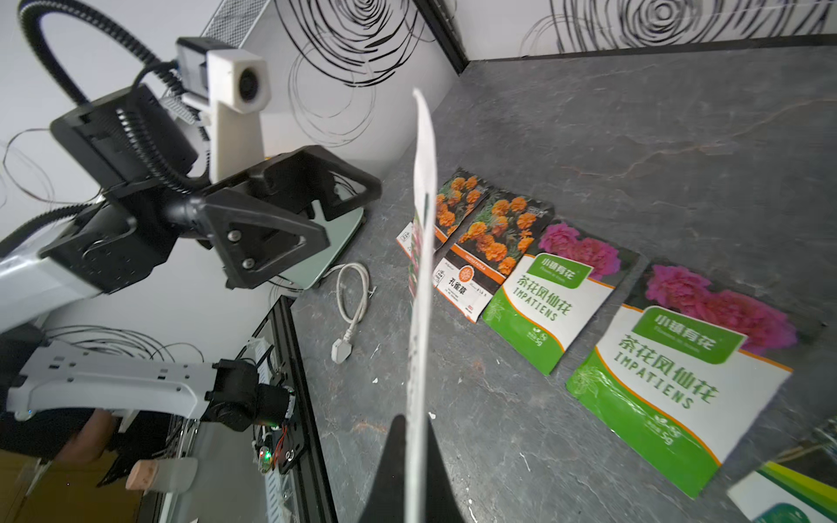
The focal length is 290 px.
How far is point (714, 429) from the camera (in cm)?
21.3
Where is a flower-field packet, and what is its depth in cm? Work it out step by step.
Location: (568, 273)
Endpoints: (512, 345), (596, 237)
Size in the image = √((596 - 512)² + (345 - 237)²) = 137 px
True size ≈ 14.6 cm
Depth = focal length · true size / size in the image = 290 · 14.6 / 137 = 30.9 cm
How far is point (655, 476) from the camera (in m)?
0.22
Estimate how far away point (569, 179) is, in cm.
38.2
